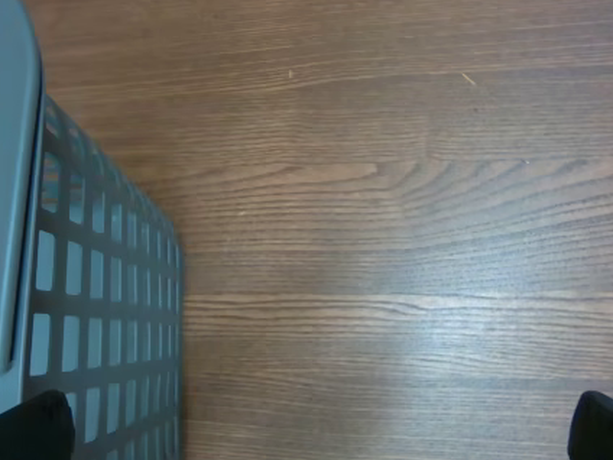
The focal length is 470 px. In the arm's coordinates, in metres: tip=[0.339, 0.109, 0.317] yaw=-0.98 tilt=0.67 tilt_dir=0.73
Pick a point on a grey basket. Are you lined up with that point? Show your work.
Grey basket: pixel (18, 262)
Where the gripper would land if it went straight down: (353, 364)
Gap right in the picture ≈ -0.106 m
Gap up in the picture ≈ 0.041 m
Picture right, in the arm's axes = (cos(yaw), sin(yaw)) = (cos(-0.98), sin(-0.98)) = (0.557, -0.830)
Picture up, in the arm's axes = (-sin(yaw), cos(yaw)) = (0.830, 0.557)
Move = gap right × picture right + gap up × picture up = -0.106 × (0.557, -0.830) + 0.041 × (0.830, 0.557) = (-0.025, 0.111) m
Goal = tip + move = (0.339, 0.109) + (-0.025, 0.111) = (0.314, 0.220) m
Distance to move = √((-0.025)² + 0.111²) = 0.114 m
Lined up (within 0.02 m)? 0.114 ≥ 0.02, so no
